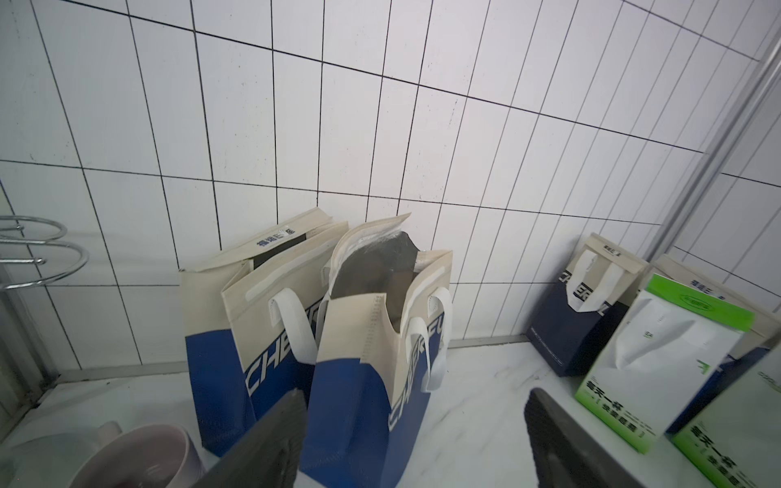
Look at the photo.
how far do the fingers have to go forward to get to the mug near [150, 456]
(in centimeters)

10.1

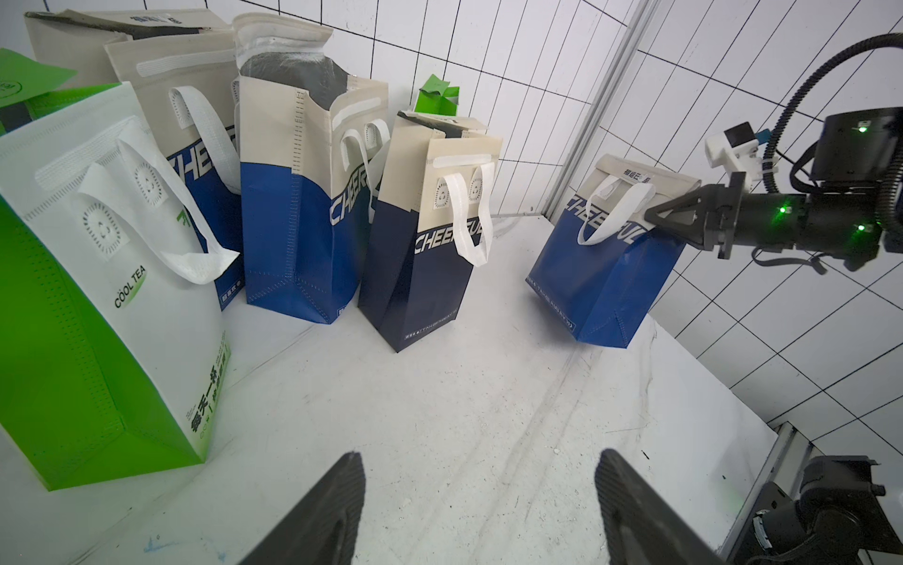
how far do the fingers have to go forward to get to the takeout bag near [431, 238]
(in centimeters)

28.5

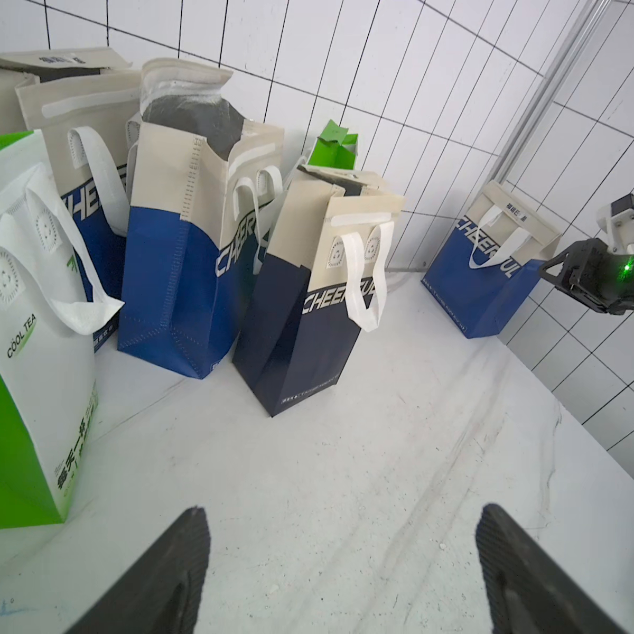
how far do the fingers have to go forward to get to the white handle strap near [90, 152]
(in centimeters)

30.0

